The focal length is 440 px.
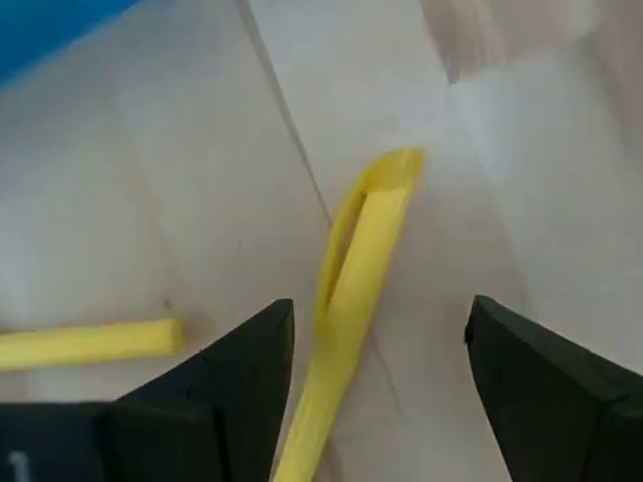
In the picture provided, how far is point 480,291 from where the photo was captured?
0.370 ft

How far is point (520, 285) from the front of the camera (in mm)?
112

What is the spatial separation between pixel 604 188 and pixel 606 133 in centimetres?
1.4

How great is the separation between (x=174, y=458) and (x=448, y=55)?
110 millimetres

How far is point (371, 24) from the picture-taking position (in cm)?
11.5

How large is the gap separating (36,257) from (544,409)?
0.13 metres

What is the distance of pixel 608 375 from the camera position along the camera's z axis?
0.214ft

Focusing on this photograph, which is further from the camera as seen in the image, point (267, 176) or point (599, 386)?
point (267, 176)

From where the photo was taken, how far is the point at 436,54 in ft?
0.37

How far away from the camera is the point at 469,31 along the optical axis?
0.11 m

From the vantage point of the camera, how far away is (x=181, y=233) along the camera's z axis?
0.388 feet

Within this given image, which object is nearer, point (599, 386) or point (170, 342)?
point (599, 386)

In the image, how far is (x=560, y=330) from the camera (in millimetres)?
111

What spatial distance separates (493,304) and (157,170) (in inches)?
3.64

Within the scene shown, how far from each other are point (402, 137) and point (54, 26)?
0.296 feet

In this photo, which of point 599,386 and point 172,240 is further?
point 172,240

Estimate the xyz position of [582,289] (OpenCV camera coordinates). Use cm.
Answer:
(6.9, 1.3, 11.1)

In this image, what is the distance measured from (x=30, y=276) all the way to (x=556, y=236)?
14.2 cm

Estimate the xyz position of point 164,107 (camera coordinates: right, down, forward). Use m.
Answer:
(-0.042, -0.036, 0.119)

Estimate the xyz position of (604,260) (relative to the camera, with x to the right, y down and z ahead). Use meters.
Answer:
(0.074, 0.005, 0.111)

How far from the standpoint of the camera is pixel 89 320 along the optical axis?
0.393ft
